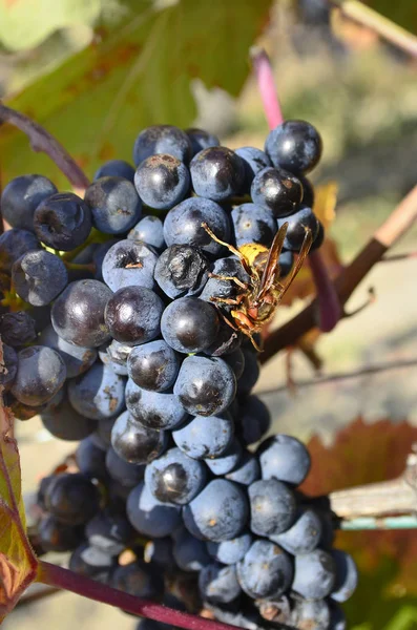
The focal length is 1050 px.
Q1. what depth is the spot at pixel (228, 511) at
A: 39.2cm
B: 21.9cm
C: 70.0cm
A1. B

Q2. Need depth of the wasp from the camera.
A: 20.1cm
B: 9.7cm
C: 4.7cm
A2. A

Q3. Roughly how far is the dark blue grape at (192, 225) from the spot at pixel (21, 353) in the actual scene?
A: 4.2cm
B: 2.7cm
A3. A

Q4. What's the distance from my viewpoint to the dark blue grape at (192, 225)?
A: 20.1cm
B: 11.5cm
C: 6.6cm
A4. A

Q5. I'd like the distance from the camera to the spot at pixel (270, 525).
A: 13.8cm
B: 22.3cm
A5. B

Q6. What depth does the camera see the spot at pixel (224, 518) at?
A: 46.1cm
B: 204.7cm
C: 21.9cm
D: 97.2cm
A6. C

